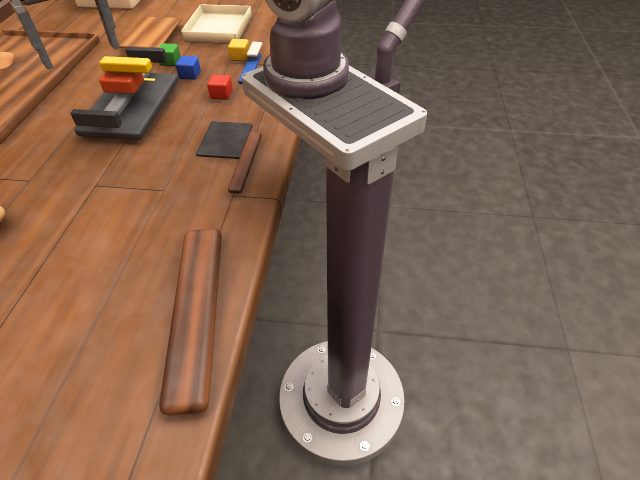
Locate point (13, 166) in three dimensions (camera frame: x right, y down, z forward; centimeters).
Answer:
(-59.3, -14.2, 90.0)

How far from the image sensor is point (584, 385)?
1397 mm

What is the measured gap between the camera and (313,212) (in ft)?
6.287

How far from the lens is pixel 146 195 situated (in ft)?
2.747

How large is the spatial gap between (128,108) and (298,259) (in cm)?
90.2

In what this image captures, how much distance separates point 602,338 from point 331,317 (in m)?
1.040

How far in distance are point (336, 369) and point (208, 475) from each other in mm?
619

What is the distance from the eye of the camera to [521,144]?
220.3cm

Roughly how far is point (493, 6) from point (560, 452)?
3.057 m

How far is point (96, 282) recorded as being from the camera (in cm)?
70.6

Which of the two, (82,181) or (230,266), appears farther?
(82,181)

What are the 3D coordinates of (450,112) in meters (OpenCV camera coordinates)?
(0.671, -0.656, 2.395)

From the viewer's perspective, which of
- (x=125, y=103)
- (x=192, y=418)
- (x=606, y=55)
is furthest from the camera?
(x=606, y=55)

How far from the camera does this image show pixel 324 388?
4.230 feet

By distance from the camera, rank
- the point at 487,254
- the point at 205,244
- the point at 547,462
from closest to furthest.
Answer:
the point at 205,244, the point at 547,462, the point at 487,254

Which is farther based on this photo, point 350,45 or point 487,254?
point 350,45

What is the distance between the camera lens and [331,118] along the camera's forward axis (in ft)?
2.069

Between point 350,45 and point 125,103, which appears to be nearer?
point 125,103

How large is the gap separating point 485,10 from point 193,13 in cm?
258.4

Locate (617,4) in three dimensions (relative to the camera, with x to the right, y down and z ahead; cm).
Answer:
(209.2, -165.6, 327.4)

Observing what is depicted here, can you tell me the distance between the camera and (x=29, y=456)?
53.7cm

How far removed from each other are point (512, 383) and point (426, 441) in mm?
331

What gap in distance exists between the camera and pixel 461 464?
125.4 cm
